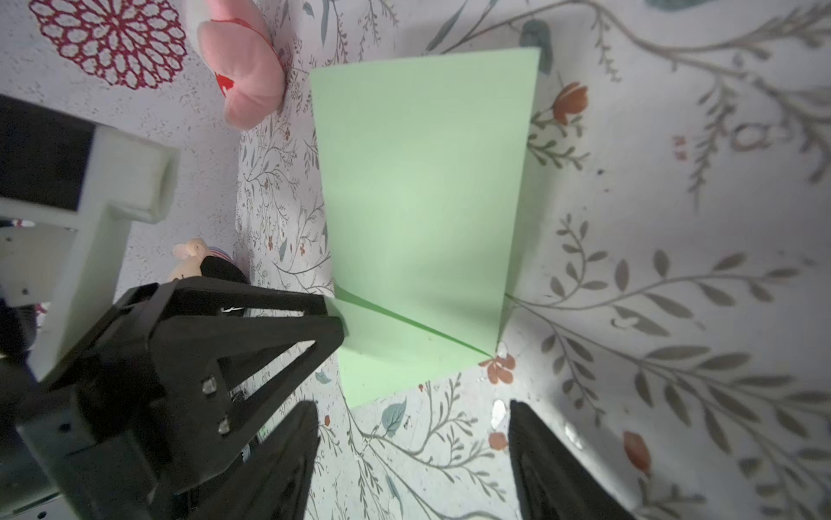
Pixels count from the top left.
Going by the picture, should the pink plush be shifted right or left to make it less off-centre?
right
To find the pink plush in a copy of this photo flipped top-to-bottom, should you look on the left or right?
left
